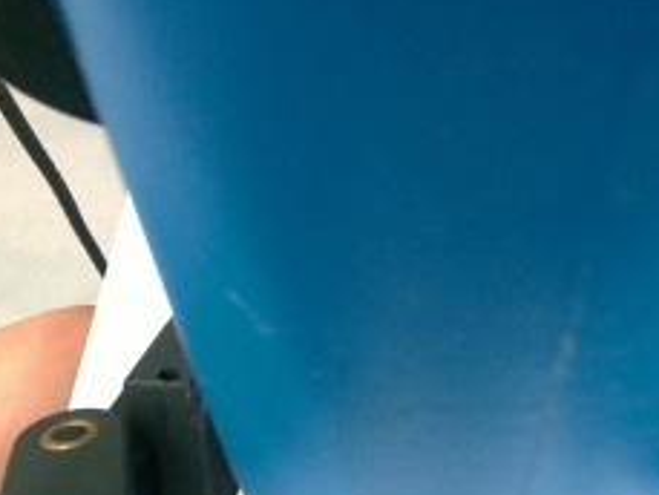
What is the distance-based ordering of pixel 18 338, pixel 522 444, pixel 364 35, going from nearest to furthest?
pixel 364 35
pixel 522 444
pixel 18 338

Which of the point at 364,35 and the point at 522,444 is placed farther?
the point at 522,444

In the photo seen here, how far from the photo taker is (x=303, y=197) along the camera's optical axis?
0.130ft

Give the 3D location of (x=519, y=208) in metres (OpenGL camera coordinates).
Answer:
(0.012, 0.002, -0.038)

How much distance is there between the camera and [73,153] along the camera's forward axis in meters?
0.867

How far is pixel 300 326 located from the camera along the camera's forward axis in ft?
0.154

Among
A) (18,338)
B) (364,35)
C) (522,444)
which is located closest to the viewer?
(364,35)

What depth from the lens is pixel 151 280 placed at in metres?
0.319

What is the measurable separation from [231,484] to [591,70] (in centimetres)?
6.5

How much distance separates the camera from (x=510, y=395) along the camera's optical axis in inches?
1.94

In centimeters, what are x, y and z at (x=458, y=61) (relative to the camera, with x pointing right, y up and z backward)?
(0.7, 1.0, -3.3)

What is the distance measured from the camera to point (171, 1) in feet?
0.112

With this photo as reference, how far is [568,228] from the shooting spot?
0.039 meters

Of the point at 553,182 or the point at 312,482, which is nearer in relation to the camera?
the point at 553,182

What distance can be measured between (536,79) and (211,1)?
18 millimetres

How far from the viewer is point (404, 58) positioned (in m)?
0.033

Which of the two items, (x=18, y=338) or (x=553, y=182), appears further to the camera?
(x=18, y=338)

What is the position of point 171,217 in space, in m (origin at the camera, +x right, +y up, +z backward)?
(-0.011, 0.002, -0.045)

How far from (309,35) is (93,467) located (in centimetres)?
5.0

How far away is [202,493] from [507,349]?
0.146 ft

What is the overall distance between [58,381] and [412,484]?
1.062 feet

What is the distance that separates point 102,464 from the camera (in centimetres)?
6.4
